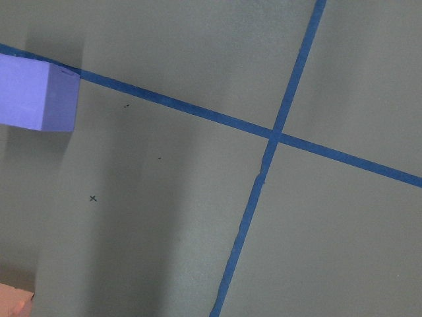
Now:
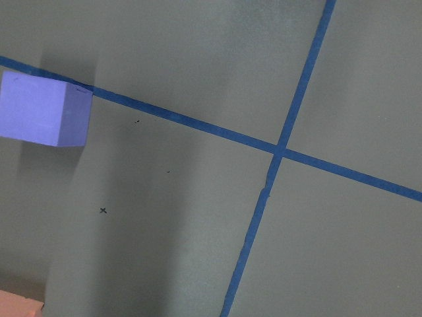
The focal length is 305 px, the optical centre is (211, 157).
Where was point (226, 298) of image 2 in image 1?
[220, 288]
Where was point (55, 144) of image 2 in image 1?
[39, 128]
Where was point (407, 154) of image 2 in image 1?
[407, 138]
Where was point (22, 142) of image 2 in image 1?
[8, 127]
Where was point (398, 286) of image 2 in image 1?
[397, 275]
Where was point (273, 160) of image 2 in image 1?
[269, 145]
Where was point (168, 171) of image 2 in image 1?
[159, 157]
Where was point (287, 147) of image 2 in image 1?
[282, 132]
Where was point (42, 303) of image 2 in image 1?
[32, 293]
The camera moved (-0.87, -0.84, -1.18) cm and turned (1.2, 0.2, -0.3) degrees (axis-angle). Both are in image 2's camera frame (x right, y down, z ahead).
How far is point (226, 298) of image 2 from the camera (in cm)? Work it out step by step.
Same point in image 1: (220, 288)
Lens distortion: small
Without the rotation = (220, 288) rotated by (-1.2, -0.2, 0.3) degrees = (218, 296)
Disparity in x = 218 - 226 = -8 px, too small to triangulate
Estimated depth ≈ 34.5 cm
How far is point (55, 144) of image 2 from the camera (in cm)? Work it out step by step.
Same point in image 1: (39, 128)
Lens distortion: small
Without the rotation = (39, 128) rotated by (-1.2, -0.2, 0.3) degrees = (38, 133)
Disparity in x = 38 - 55 = -17 px
Pixels from centre = 38 - 211 = -173 px
Depth = (focal length · move right - pixels from centre · move ahead) / disparity = (305 · (-0.87) - (-173) · (-1.18)) / (-17) = (-265.35 - 204.14) / (-17) = -469.49 / (-17) = 27.6 cm
